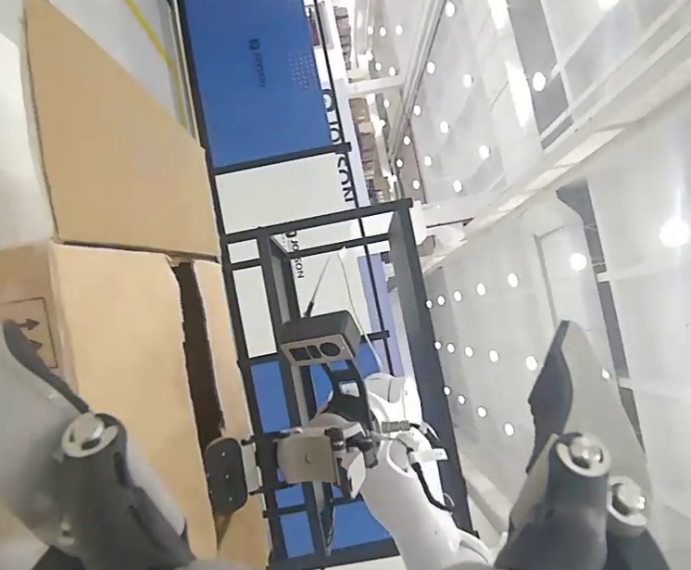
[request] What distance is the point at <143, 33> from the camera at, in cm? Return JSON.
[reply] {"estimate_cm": 273.0}
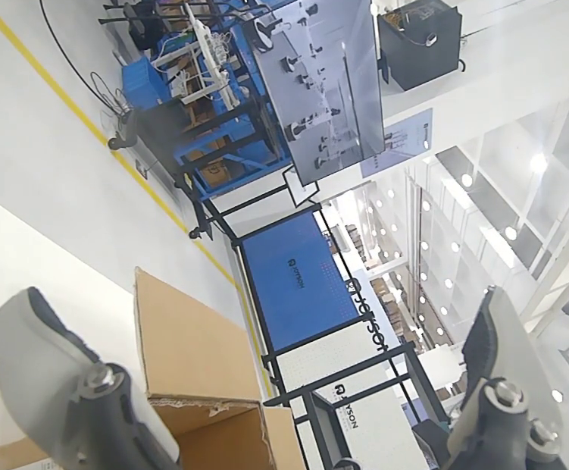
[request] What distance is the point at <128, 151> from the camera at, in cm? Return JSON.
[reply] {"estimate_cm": 262.0}
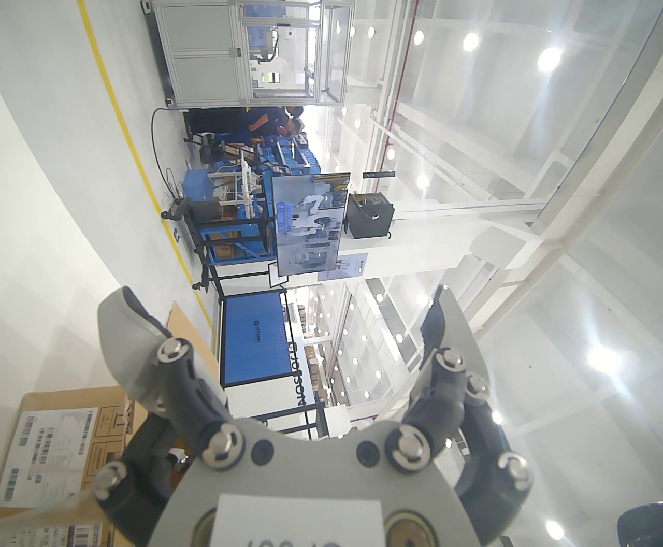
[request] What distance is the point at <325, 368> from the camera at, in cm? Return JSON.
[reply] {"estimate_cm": 949.9}
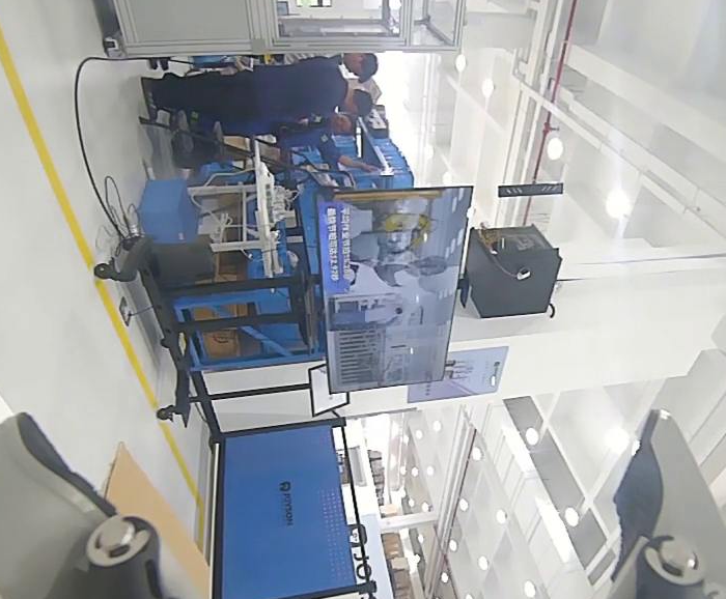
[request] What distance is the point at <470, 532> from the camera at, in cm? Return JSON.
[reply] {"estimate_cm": 855.4}
